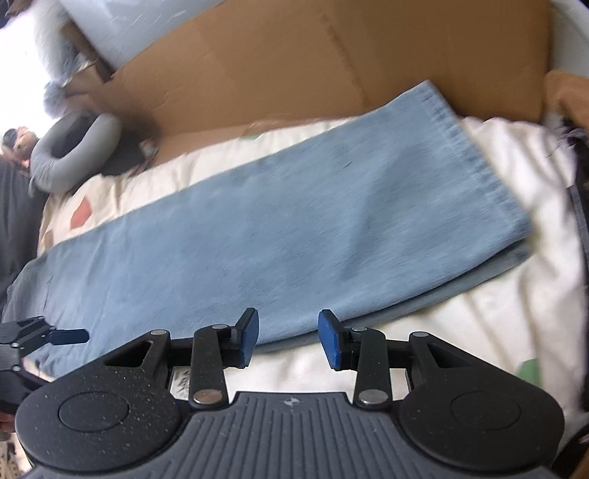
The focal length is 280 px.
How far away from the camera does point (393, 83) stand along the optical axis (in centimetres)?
26.6

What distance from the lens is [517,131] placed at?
7.71 inches

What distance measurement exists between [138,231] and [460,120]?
438mm

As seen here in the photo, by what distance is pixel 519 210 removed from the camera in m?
0.165

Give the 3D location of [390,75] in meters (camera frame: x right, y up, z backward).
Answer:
(0.106, 0.182, -0.258)

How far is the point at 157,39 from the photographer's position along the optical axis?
14.15 inches

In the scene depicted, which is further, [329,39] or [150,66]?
[150,66]

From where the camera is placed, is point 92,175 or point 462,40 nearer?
point 462,40

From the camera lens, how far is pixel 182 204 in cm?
35.0

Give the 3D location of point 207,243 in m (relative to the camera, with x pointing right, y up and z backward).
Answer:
(-0.094, -0.004, -0.294)

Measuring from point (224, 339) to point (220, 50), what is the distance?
0.396 meters

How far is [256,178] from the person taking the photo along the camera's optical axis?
0.318 meters

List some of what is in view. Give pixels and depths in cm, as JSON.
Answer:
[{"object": "jeans", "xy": [296, 234], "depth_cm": 25.5}, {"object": "grey neck pillow", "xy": [69, 155], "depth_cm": 44.6}]

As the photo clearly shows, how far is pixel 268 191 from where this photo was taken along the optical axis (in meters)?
0.299

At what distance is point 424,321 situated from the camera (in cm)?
17.3

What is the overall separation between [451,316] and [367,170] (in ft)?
0.508

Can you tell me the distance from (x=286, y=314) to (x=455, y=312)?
0.129 m
